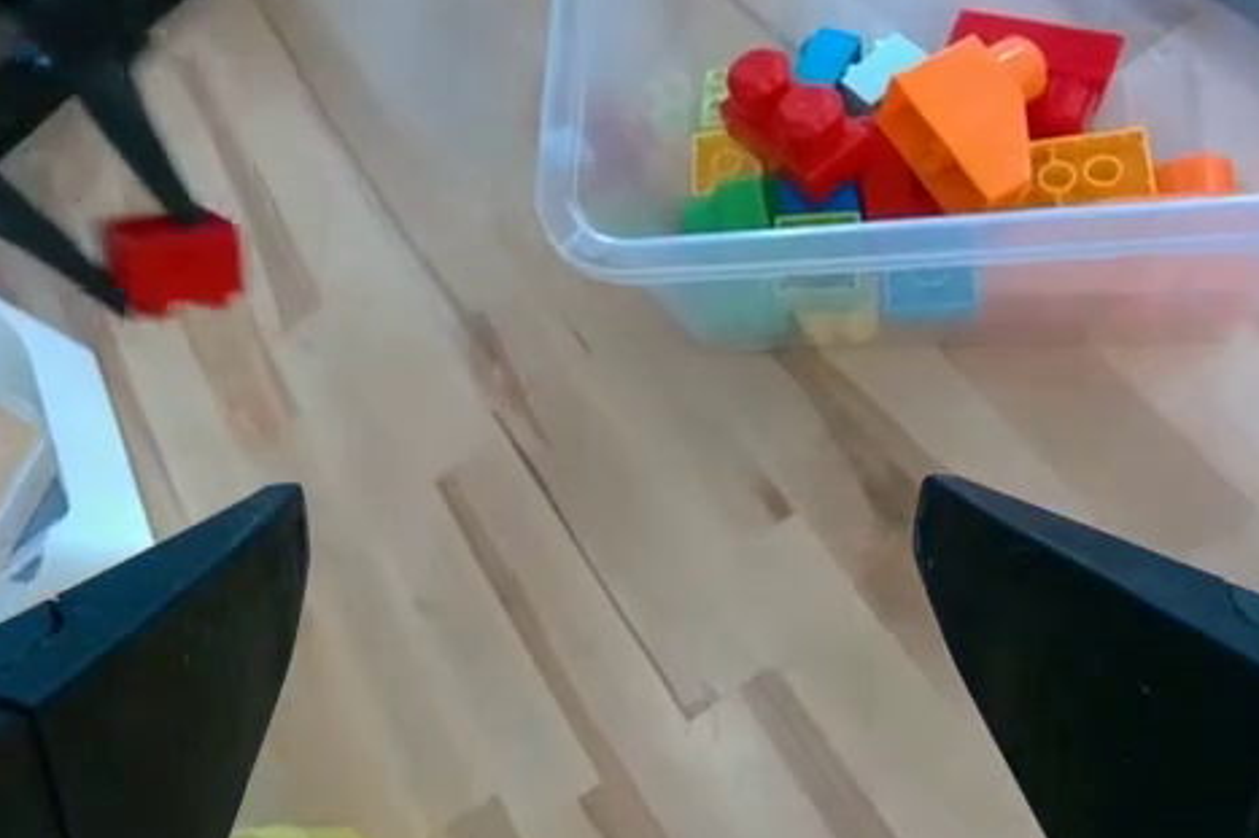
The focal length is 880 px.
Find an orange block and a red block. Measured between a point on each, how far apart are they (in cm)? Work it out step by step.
Orange block: pixel (953, 114), depth ≈ 33.3 cm
Red block: pixel (173, 262), depth ≈ 24.3 cm
Offset across the image ≈ 26.7 cm
Depth offset = 33.3 - 24.3 = 9.0 cm
Distance = sqrt(offset across the image^2 + depth offset^2) = sqrt(26.7^2 + 9.0^2) = 28.2 cm
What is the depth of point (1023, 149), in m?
0.329
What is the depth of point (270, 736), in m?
0.422
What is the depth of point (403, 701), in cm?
40.4
